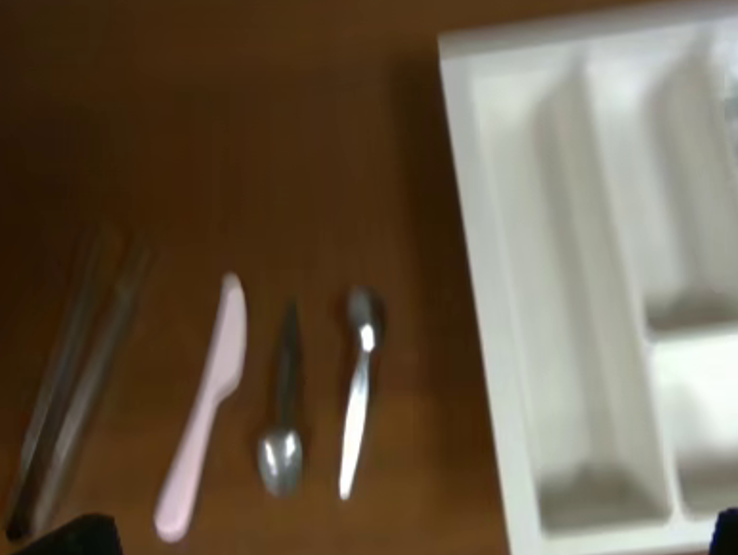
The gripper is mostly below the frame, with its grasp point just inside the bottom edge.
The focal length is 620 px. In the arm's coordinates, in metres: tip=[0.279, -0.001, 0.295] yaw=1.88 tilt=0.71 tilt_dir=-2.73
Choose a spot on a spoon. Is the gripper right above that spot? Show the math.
Spoon: pixel (280, 448)
Spot straight below the gripper: (461, 500)
Gap right in the picture ≈ -0.118 m
Gap up in the picture ≈ 0.030 m
Picture right, in the arm's axes = (cos(yaw), sin(yaw)) = (cos(1.88), sin(1.88)) = (-0.304, 0.953)
Picture up, in the arm's axes = (-sin(yaw), cos(yaw)) = (-0.953, -0.304)
Move = gap right × picture right + gap up × picture up = -0.118 × (-0.304, 0.953) + 0.030 × (-0.953, -0.304) = (0.007, -0.122) m
Target = tip + move = (0.279, -0.001) + (0.007, -0.122) = (0.286, -0.123) m
Length of the move = √(0.007² + (-0.122)²) = 0.122 m
Lined up (within 0.02 m)? 0.122 ≥ 0.02, so no
